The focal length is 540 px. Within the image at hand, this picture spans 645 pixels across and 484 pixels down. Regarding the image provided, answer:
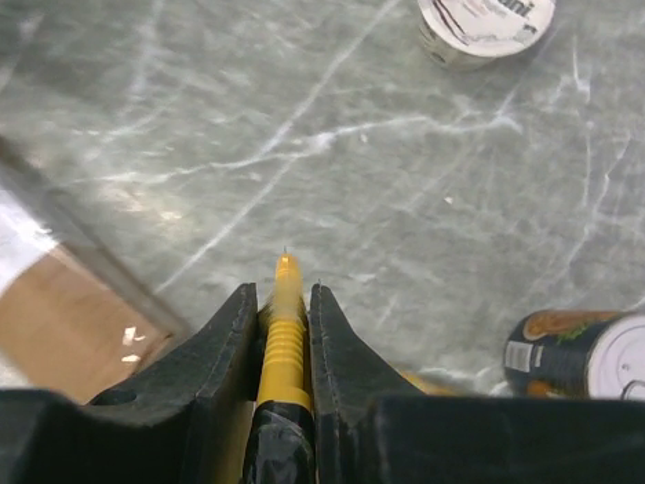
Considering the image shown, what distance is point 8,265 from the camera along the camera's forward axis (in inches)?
11.45

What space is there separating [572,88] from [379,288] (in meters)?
0.22

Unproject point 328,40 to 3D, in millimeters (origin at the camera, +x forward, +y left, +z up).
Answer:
(407, -5, 152)

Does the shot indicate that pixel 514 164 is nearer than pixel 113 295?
No

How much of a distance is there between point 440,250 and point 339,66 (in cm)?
15.6

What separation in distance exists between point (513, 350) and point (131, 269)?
269 millimetres

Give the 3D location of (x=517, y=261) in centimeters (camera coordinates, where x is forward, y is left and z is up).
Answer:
(40.0, -14.2, -1.4)

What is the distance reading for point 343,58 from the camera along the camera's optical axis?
0.41 meters

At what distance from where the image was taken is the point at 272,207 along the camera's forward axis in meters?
0.39

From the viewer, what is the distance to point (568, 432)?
33 mm

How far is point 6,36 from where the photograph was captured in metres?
0.39

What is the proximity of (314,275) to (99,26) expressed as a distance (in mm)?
244

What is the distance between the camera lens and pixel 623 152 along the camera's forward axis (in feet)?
1.37

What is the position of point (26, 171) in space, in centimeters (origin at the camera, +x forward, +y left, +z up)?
(37.7, 21.1, 5.0)

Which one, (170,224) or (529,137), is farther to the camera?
(529,137)

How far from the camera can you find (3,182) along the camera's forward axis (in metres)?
0.30

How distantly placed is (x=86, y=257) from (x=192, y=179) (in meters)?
0.10

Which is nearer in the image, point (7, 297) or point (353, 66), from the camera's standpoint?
point (7, 297)

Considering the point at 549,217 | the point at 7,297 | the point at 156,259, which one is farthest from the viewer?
the point at 549,217

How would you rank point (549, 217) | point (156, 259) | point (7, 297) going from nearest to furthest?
point (7, 297) → point (156, 259) → point (549, 217)

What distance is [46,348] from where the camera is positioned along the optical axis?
0.29 meters

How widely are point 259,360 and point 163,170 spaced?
0.957 ft

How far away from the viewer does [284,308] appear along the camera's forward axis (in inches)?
5.33
